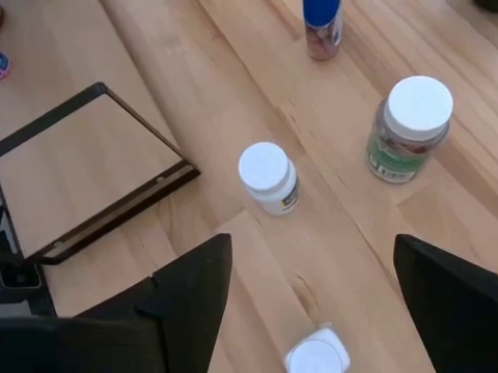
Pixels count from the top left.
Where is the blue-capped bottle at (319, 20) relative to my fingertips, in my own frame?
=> Right 2.5 centimeters, up 9.9 centimeters, forward 29.9 centimeters.
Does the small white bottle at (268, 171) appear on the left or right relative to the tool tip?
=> Left.
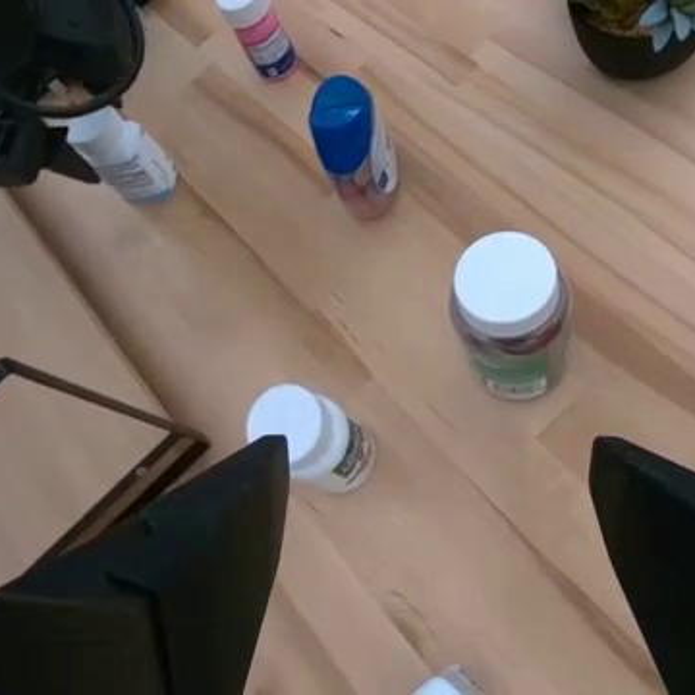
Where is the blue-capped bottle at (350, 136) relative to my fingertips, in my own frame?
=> Left 3.4 centimeters, up 4.5 centimeters, forward 32.5 centimeters.
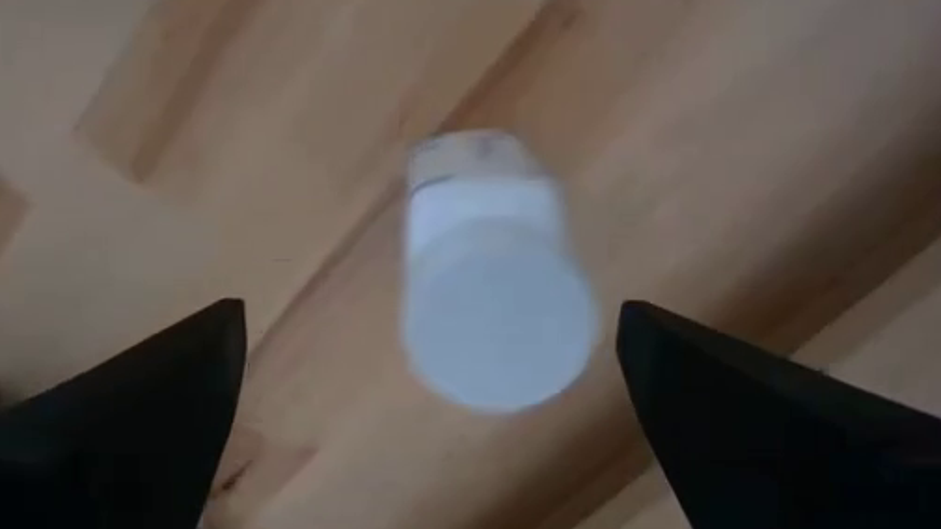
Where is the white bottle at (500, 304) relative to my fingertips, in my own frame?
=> Right 1.2 centimeters, up 0.0 centimeters, forward 1.1 centimeters.
